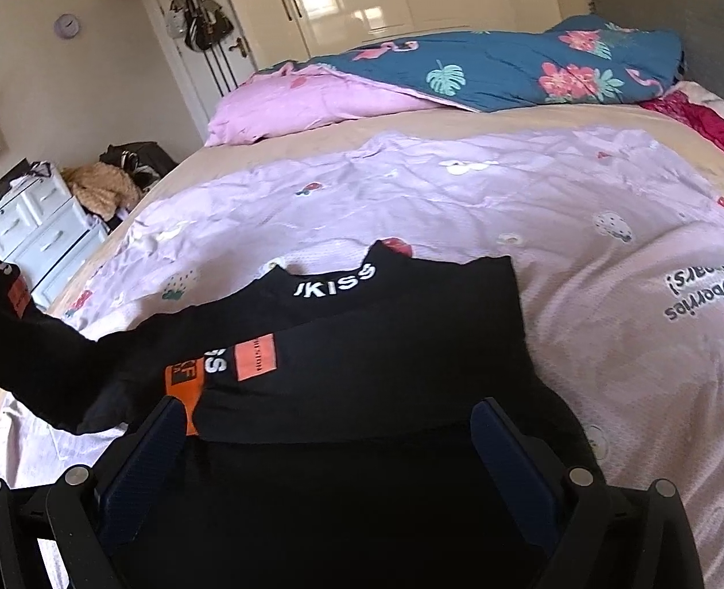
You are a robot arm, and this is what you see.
- camera depth of the lilac strawberry sheet located at (562,202): 41.5cm
- Euclidean the surface at (591,452)–the surface at (583,339): 11.2cm
- estimated depth of the surface at (555,269): 32.9cm
- sensor-to-surface at (138,151) distance: 183.2cm
- the surface at (182,279) observed depth: 47.9cm
- distance from camera to the surface at (583,339): 26.3cm
- farthest of the surface at (146,126) and the surface at (591,452): the surface at (146,126)
- the surface at (120,391) range from camera: 29.5cm
